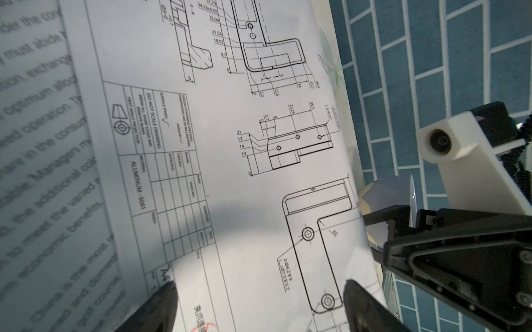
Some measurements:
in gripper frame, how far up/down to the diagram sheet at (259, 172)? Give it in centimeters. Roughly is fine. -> Up by 3cm
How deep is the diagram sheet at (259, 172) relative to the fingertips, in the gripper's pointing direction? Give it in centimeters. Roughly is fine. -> Roughly 6cm
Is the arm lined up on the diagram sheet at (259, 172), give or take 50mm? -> Yes
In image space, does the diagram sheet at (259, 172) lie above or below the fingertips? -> Above
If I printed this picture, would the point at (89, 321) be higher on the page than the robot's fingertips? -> No
